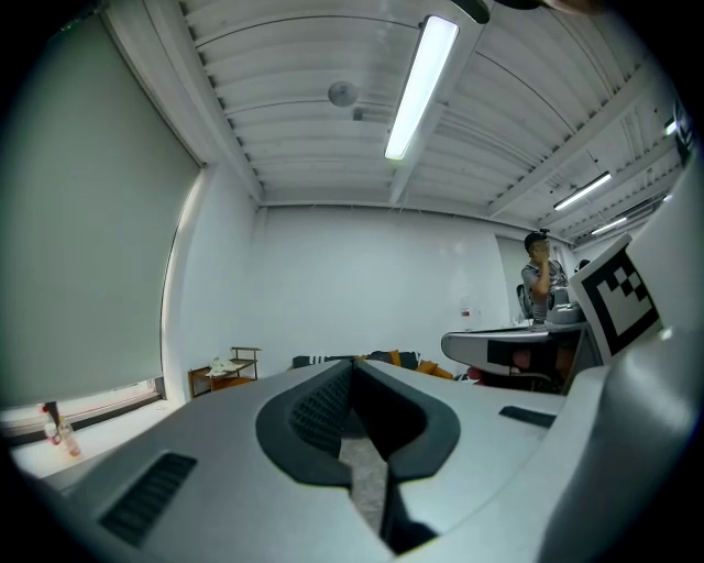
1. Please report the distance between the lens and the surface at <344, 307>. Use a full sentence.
The surface at <344, 307> is at a depth of 244.1 cm.
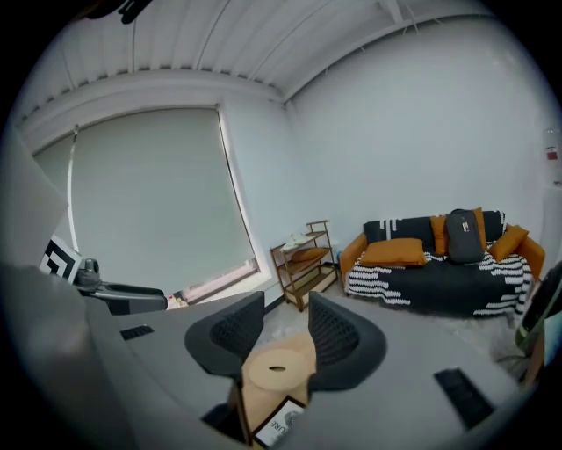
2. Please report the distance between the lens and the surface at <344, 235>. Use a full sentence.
The surface at <344, 235> is at a depth of 205.7 cm.
